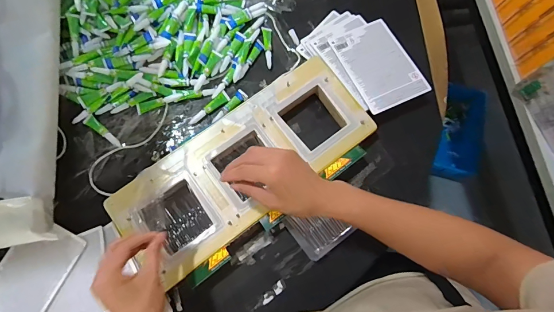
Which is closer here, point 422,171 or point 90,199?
point 90,199

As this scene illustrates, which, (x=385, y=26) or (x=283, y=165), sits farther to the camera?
(x=385, y=26)

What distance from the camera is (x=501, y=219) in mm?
1173

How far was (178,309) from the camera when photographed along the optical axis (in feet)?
1.69

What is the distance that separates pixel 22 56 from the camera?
1.670 feet

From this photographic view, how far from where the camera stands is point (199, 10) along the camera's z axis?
61.0 centimetres

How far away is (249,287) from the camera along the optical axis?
0.53 m

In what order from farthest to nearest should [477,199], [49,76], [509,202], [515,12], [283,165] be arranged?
[477,199] > [509,202] > [515,12] > [49,76] > [283,165]

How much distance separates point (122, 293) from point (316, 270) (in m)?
0.29

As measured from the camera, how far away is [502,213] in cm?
118.3

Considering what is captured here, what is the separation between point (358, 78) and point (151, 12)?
15.06 inches

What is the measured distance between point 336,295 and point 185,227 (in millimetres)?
261

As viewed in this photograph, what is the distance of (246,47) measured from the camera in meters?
0.61

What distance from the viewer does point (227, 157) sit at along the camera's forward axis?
533mm

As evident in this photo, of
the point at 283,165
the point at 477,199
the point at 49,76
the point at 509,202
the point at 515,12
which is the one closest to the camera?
the point at 283,165

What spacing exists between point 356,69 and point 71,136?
505mm

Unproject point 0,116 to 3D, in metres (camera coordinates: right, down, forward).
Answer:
(-0.404, -0.058, 0.488)

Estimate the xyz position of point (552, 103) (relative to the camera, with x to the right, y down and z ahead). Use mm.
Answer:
(460, -88, 558)

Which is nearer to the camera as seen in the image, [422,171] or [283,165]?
[283,165]

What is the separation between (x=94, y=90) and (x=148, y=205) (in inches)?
9.14

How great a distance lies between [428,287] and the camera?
45.4 cm

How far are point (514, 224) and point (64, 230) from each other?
1.24 meters

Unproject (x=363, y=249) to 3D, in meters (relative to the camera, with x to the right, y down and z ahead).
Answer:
(0.138, 0.149, 0.532)
